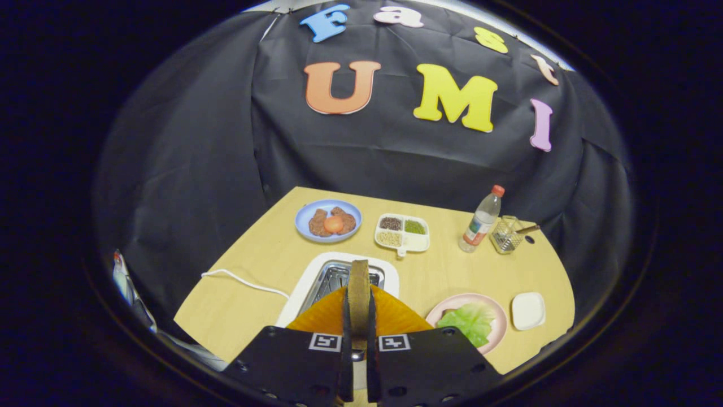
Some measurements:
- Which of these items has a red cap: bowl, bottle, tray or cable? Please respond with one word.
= Bottle
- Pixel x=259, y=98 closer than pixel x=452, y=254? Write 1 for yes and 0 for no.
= 0
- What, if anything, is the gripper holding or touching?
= The gripper does not clearly appear to be holding any object.
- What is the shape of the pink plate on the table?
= Round, like a circle
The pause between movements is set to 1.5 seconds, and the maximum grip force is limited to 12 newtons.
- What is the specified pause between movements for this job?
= 1.5 seconds
